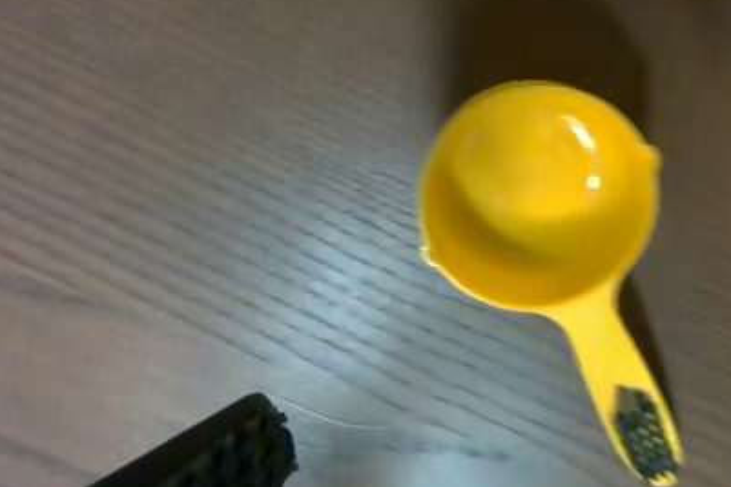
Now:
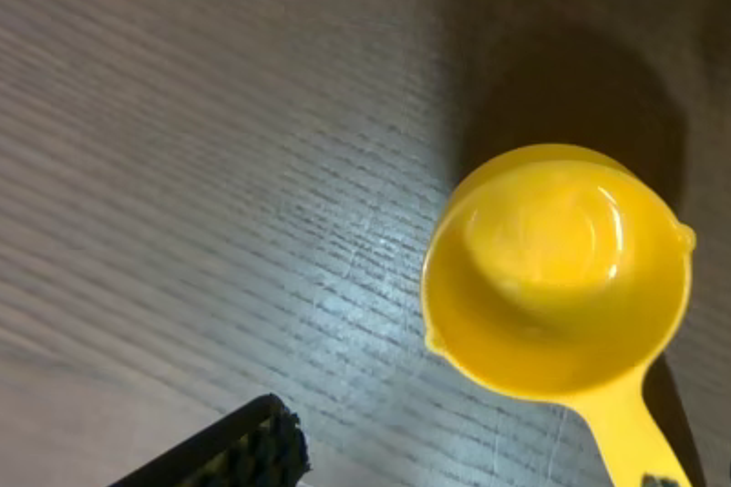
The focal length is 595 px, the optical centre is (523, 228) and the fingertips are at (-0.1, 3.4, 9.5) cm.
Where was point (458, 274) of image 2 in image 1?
[448, 199]
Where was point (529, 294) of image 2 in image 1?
[512, 221]
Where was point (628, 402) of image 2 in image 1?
[601, 313]
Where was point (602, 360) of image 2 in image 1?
[578, 275]
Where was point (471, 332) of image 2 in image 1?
[461, 252]
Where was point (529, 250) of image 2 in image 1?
[510, 180]
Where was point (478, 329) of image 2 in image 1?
[467, 249]
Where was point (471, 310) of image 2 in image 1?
[461, 234]
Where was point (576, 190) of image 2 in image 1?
[553, 124]
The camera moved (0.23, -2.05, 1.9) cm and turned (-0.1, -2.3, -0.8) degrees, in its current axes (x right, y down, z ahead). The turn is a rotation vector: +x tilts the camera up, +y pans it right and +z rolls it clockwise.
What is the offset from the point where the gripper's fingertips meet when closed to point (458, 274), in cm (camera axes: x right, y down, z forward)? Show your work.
Same point in image 1: (448, 199)
Lens distortion: small
With the camera's turn undone = (448, 199) rotated by (0.1, 2.3, 0.8) degrees = (473, 197)
Parallax in y = 197 − 274 = -77 px
Pixels from centre = 197 − 228 = -31 px
Depth = (focal length × move down − pixels from centre × move ahead) ÷ parallax = (595 × (-2.05) − (-31) × 1.9) ÷ (-77) = (-1219.75 − (-58.9)) ÷ (-77) = -1160.85 ÷ (-77) = 15.1 cm
Right of the camera = (x − centre x) × depth ÷ focal length = (458 − 523) × 15.1 ÷ 595 = -1.6 cm
Down from the camera = (y − centre y) × depth ÷ focal length = (274 − 228) × 15.1 ÷ 595 = 1.2 cm
Offset = (right, down, depth) − fingertips = (-1.6, 1.2, 15.1) − (-0.1, 3.4, 9.5) = (-1.5, -2.2, 5.6) cm
If I closed now, would that point be between the fingertips? no
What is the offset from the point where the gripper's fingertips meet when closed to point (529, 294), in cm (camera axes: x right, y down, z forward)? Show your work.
Same point in image 1: (512, 221)
Lens distortion: small
With the camera's turn undone = (512, 221) rotated by (0.1, 2.3, 0.8) degrees = (536, 220)
Parallax in y = 220 − 294 = -74 px
Pixels from centre = 220 − 228 = -8 px
Depth = (focal length × move down − pixels from centre × move ahead) ÷ parallax = (595 × (-2.05) − (-8) × 1.9) ÷ (-74) = (-1219.75 − (-15.2)) ÷ (-74) = -1204.55 ÷ (-74) = 16.3 cm
Right of the camera = (x − centre x) × depth ÷ focal length = (529 − 523) × 16.3 ÷ 595 = 0.2 cm
Down from the camera = (y − centre y) × depth ÷ focal length = (294 − 228) × 16.3 ÷ 595 = 1.8 cm
Offset = (right, down, depth) − fingertips = (0.2, 1.8, 16.3) − (-0.1, 3.4, 9.5) = (0.3, -1.6, 6.8) cm
If I closed now, would that point be between the fingertips? no
